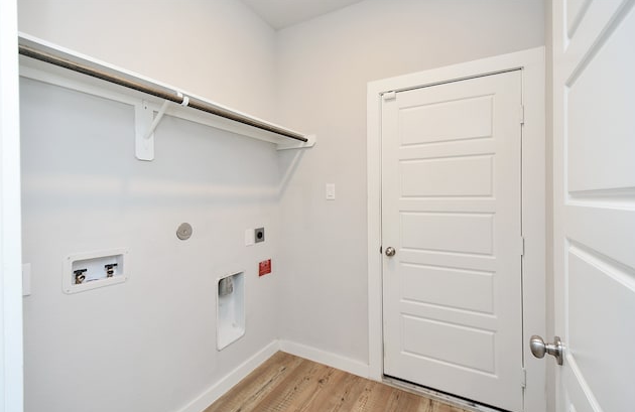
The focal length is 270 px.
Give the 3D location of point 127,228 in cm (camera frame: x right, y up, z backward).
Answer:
(-92, -11, -133)

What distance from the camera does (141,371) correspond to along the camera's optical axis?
4.53 feet

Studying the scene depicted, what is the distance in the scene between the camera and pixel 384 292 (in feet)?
6.42

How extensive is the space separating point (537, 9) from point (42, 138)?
2456mm

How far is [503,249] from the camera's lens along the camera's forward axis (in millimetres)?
1619

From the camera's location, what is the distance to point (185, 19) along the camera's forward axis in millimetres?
1611

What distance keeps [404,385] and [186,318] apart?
1524 mm

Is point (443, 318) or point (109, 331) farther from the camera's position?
point (443, 318)

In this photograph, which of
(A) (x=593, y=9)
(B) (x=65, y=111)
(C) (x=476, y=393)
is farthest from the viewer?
(C) (x=476, y=393)

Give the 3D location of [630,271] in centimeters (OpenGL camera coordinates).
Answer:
(48, -10, -41)

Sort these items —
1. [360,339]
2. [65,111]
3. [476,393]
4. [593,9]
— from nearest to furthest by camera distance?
[593,9] < [65,111] < [476,393] < [360,339]

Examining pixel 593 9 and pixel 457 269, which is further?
pixel 457 269

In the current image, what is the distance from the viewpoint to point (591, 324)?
55cm

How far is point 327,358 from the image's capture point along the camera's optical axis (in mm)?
2157

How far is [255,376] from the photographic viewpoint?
2.01 metres

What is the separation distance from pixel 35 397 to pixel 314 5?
267cm

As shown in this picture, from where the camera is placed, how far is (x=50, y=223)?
3.56ft

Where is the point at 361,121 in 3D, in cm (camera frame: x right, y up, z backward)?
(33, 63, -202)

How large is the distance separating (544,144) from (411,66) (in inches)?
36.6

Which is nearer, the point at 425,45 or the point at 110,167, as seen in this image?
the point at 110,167

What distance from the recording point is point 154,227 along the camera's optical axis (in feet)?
4.72

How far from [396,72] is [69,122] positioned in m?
1.85

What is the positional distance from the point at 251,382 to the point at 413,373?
3.74ft
